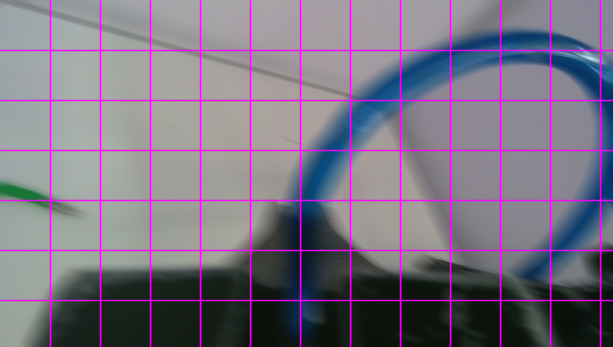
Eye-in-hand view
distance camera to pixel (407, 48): 32 in
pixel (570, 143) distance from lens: 26 in
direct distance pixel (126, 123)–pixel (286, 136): 11 in
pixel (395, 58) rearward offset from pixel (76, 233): 19 in
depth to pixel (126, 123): 18 in
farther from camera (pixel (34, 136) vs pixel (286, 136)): Pixel (286, 136)
